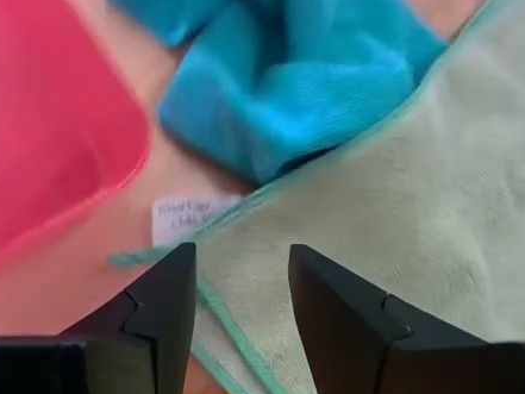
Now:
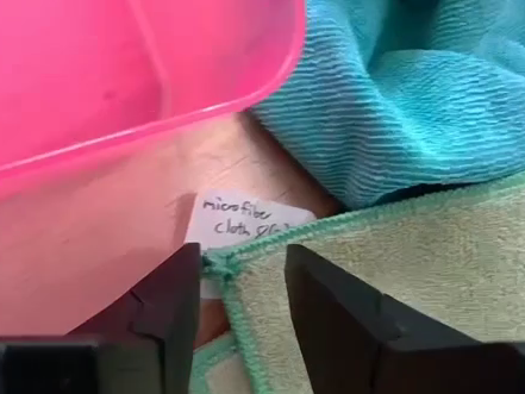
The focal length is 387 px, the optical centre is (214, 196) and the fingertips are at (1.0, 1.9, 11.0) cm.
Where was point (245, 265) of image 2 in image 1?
[202, 247]
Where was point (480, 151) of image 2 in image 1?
[330, 122]
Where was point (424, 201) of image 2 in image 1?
[309, 166]
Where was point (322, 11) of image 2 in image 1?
[200, 62]
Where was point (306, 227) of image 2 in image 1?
[235, 207]
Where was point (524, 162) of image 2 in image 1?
[364, 123]
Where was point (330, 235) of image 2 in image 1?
[253, 207]
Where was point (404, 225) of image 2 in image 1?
[300, 186]
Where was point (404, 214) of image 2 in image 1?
[298, 178]
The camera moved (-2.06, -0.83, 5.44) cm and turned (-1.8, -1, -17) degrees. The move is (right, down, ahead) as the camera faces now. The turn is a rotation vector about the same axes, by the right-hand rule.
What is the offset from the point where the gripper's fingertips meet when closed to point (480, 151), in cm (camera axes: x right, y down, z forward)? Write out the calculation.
Match in image 1: (330, 122)
Lens distortion: small
With the camera's turn undone = (330, 122) rotated by (1.8, 1, 17) degrees = (357, 148)
Parallax in x = 357 - 480 = -123 px
Pixels from centre = 357 - 214 = 143 px
Depth = (focal length * move right - pixels from centre * move ahead) / parallax = (387 * (-2.06) - 143 * 5.44) / (-123) = (-797.22 - 777.92) / (-123) = -1575.14 / (-123) = 12.8 cm
Right of the camera = (x - centre x) * depth / focal length = (480 - 214) * 12.8 / 387 = 8.8 cm
Down from the camera = (y - centre y) * depth / focal length = (151 - 196) * 12.8 / 387 = -1.5 cm
From the fingertips = (right, down, depth) - fingertips = (8.8, -1.5, 12.8) - (1.0, 1.9, 11.0) = (7.8, -3.4, 1.8) cm
Between the fingers? no
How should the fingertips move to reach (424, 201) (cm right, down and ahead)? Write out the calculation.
Match in image 1: (309, 166)
Lens distortion: small
With the camera's turn undone = (309, 166) rotated by (1.8, 1, 17) degrees = (323, 184)
Parallax in x = 323 - 424 = -101 px
Pixels from centre = 323 - 214 = 109 px
Depth = (focal length * move right - pixels from centre * move ahead) / parallax = (387 * (-2.06) - 109 * 5.44) / (-101) = (-797.22 - 592.96) / (-101) = -1390.18 / (-101) = 13.8 cm
Right of the camera = (x - centre x) * depth / focal length = (424 - 214) * 13.8 / 387 = 7.5 cm
Down from the camera = (y - centre y) * depth / focal length = (201 - 196) * 13.8 / 387 = 0.2 cm
From the fingertips = (right, down, depth) - fingertips = (7.5, 0.2, 13.8) - (1.0, 1.9, 11.0) = (6.5, -1.7, 2.8) cm
Between the fingers? no
